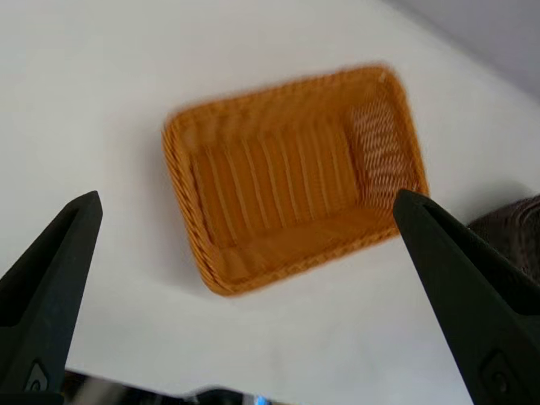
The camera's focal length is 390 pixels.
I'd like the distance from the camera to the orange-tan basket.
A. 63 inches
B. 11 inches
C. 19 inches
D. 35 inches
C
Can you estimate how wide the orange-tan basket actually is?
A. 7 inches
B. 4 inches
A
